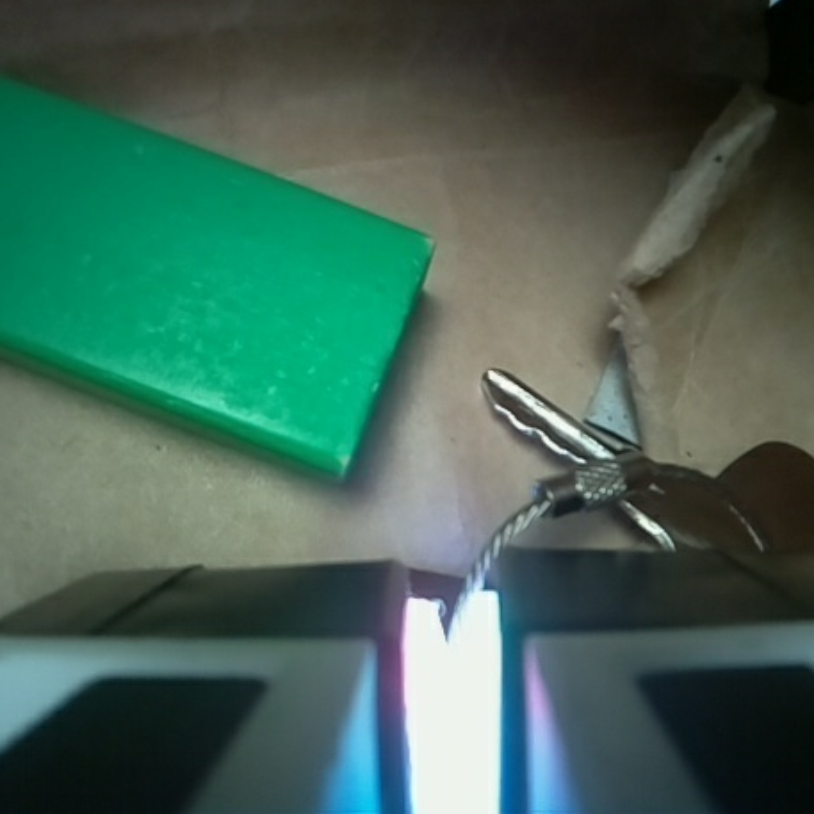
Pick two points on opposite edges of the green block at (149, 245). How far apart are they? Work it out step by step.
Actual size ≈ 2.9 cm
Edge pixels: (95, 390), (187, 144)
Size in pixels = sqrt((187 - 95)^2 + (390 - 144)^2) = 263 px
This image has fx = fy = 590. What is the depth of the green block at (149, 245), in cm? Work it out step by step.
Depth = focal length * actual size / size in pixels = 590 * 2.9 / 263 = 6.5 cm
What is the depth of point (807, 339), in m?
0.085
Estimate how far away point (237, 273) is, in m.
0.062
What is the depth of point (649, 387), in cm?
7.5
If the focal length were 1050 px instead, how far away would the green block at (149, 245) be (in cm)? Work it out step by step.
Depth = focal length * actual size / size in pixels = 1050 * 2.9 / 263 = 11.6 cm
